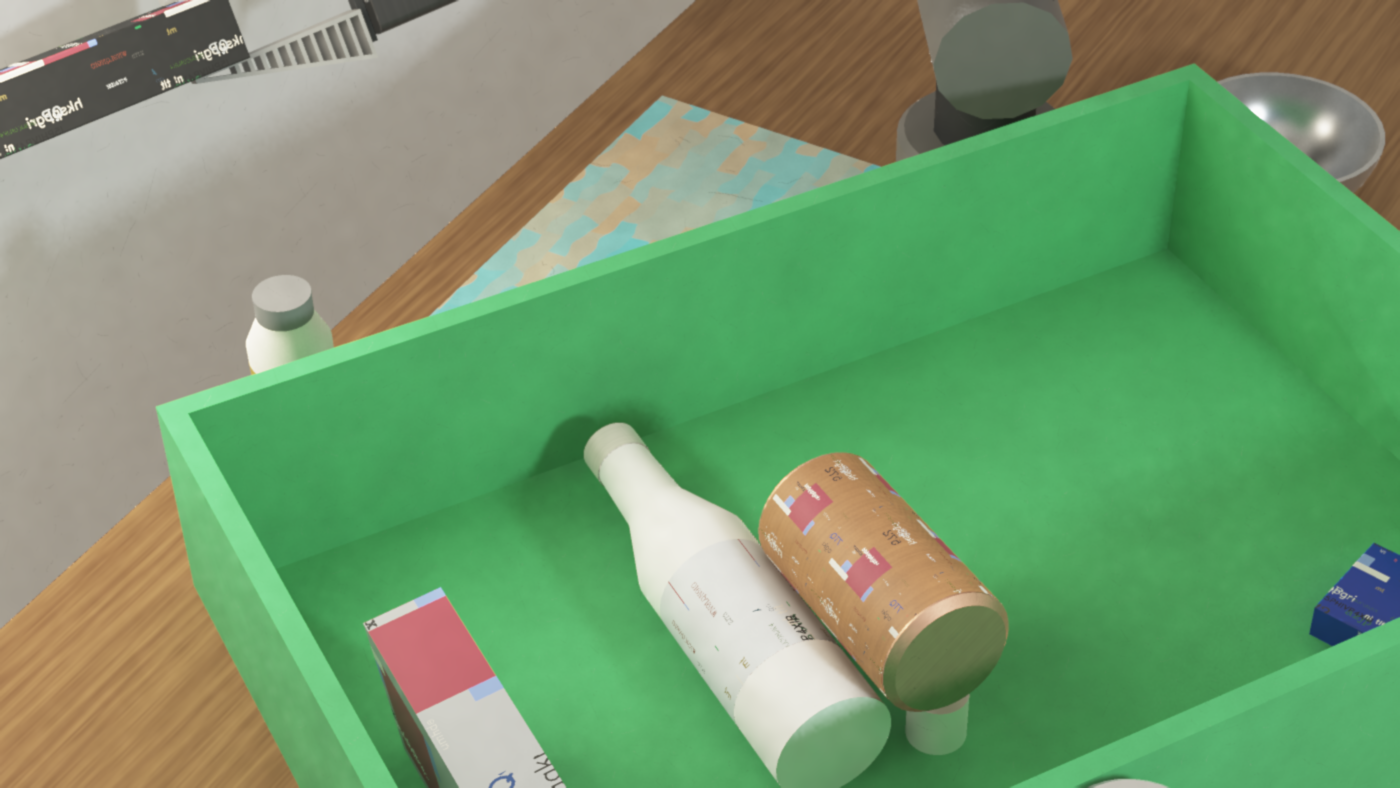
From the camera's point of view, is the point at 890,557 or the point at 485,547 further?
the point at 485,547

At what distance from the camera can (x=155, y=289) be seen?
63.93 inches

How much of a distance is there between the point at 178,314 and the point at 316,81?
18.6cm

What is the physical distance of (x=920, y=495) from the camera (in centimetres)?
130.7

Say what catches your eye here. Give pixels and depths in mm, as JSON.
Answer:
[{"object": "can", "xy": [883, 582], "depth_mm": 1118}]

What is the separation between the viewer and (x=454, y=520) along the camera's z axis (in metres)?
1.30

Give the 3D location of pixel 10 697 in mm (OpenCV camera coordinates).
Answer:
(-333, 147, 1215)

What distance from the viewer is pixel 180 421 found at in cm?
118.4

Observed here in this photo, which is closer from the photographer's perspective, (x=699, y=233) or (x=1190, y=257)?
(x=699, y=233)

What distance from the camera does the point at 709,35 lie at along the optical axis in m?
1.64

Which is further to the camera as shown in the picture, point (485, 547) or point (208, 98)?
point (208, 98)

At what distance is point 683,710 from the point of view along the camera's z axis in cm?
119.7

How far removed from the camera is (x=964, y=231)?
4.493ft

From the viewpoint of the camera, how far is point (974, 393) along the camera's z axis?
136.7cm

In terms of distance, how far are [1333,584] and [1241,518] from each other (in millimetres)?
61

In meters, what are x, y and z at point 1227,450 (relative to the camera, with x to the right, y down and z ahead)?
(0.278, 0.030, 1.328)

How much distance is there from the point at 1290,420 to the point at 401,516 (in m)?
0.47

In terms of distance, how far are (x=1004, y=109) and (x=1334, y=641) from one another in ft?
1.25
